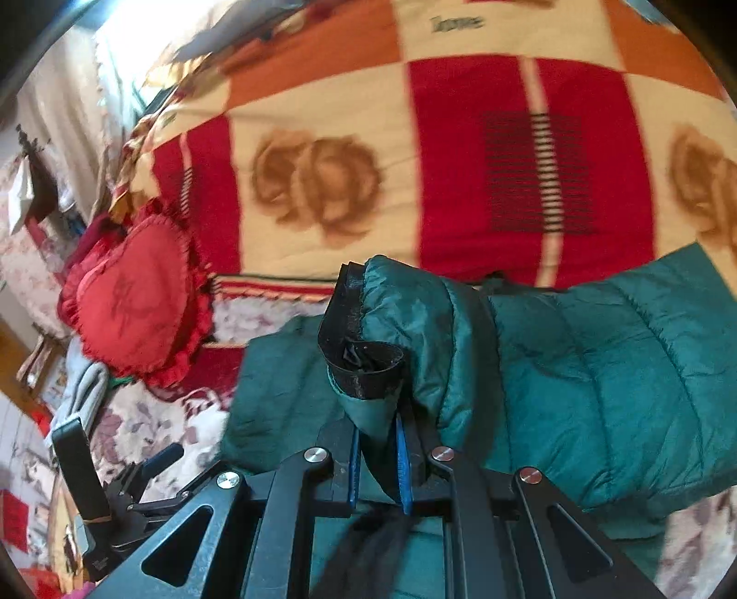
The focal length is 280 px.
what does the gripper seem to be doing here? it looks like it's folding or arranging a quilted teal garment.
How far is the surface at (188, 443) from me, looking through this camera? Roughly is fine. 36 cm.
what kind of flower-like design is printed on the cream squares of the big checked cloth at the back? brown roses
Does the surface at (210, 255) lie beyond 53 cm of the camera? No.
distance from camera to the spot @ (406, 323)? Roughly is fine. 11 cm.
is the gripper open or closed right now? it's mostly closed, pinching some fabric between its fingers.
